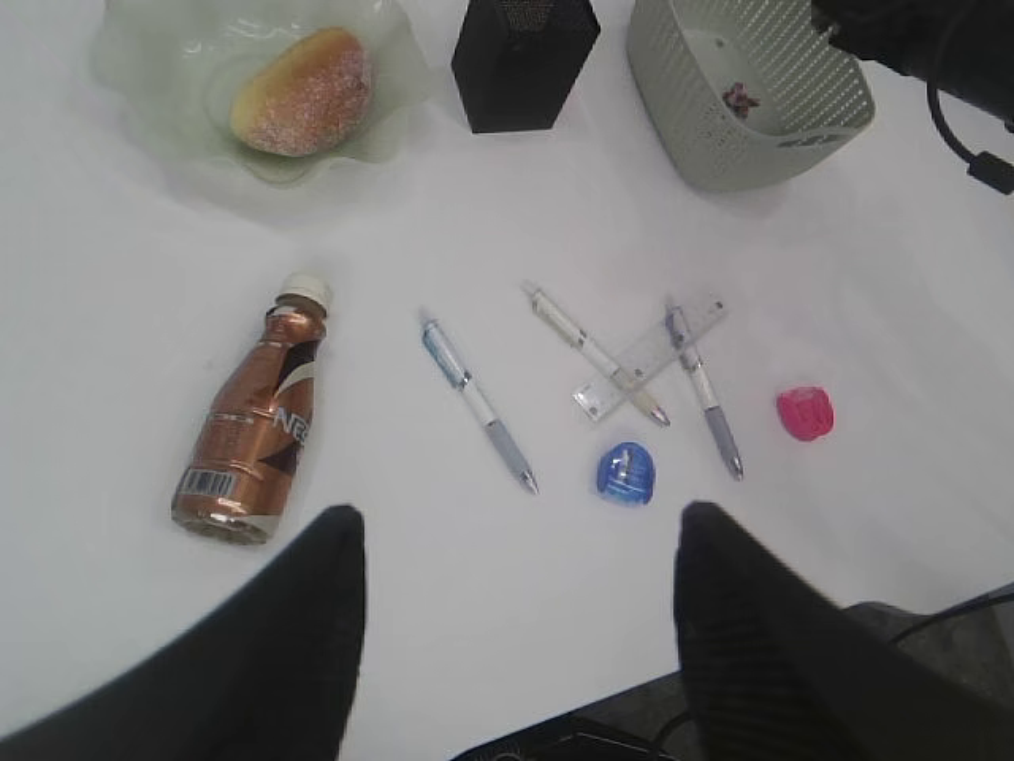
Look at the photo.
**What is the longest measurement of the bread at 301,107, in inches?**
Maybe 4.2 in.

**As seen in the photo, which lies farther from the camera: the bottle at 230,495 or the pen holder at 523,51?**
The pen holder sits farther back.

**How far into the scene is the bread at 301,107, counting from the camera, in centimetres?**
Looks like 52.8 cm.

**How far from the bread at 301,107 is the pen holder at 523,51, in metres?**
My estimate is 0.160 m.

